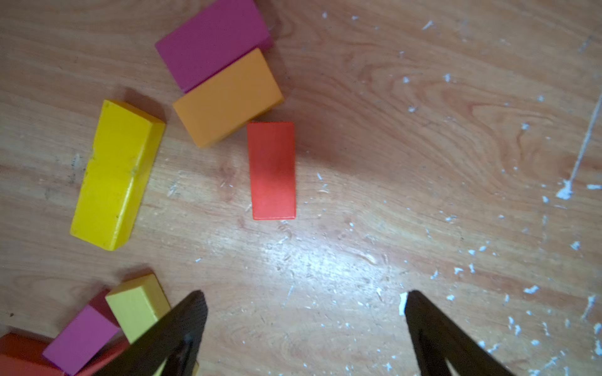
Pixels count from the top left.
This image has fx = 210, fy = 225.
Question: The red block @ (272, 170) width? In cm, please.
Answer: ~2.9 centimeters

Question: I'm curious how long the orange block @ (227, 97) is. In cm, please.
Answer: ~6.0 centimeters

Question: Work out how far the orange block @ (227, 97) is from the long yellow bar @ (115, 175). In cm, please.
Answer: ~8.6 centimeters

